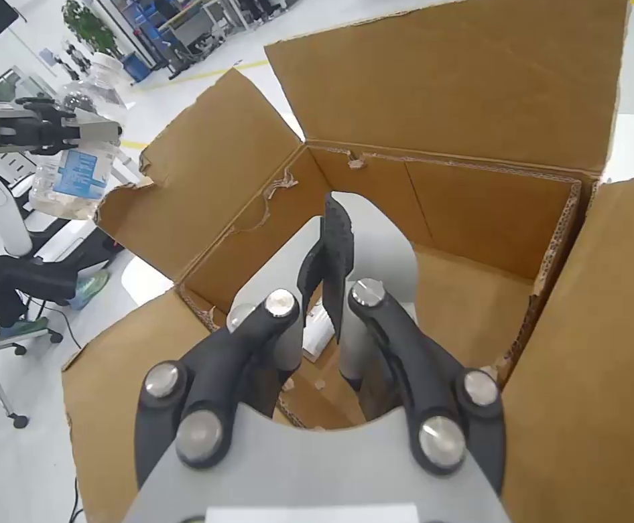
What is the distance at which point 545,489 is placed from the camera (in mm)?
125

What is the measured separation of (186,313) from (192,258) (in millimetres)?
73

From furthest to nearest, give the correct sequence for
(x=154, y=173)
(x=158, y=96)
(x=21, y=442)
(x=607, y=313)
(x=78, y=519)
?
(x=158, y=96), (x=21, y=442), (x=78, y=519), (x=154, y=173), (x=607, y=313)

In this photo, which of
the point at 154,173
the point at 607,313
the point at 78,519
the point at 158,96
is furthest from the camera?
the point at 158,96

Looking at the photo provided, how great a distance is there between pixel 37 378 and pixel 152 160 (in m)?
2.11

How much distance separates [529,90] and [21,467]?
215.4 centimetres

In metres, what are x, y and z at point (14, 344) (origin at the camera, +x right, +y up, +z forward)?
(-1.817, -0.503, 1.949)

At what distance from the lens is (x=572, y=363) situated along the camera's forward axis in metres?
0.14

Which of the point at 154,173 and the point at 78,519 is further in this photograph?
the point at 78,519

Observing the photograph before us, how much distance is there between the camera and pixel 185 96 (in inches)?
150.50

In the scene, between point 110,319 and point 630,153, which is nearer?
point 630,153

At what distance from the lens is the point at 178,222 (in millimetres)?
335

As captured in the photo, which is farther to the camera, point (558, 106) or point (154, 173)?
point (154, 173)

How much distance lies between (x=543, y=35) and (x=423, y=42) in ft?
0.25

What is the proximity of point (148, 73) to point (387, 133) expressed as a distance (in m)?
7.30

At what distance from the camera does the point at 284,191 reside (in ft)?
1.28

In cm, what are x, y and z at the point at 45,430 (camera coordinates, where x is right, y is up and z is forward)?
(-123.6, -76.8, 151.0)

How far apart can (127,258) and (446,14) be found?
7.569 ft

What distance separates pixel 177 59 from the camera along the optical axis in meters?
4.76

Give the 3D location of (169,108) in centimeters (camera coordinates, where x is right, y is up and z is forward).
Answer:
(-188.1, 190.7, 382.2)

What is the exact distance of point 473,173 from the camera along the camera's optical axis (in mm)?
257

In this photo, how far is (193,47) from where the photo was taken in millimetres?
4779

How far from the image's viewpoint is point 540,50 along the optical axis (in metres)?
0.16
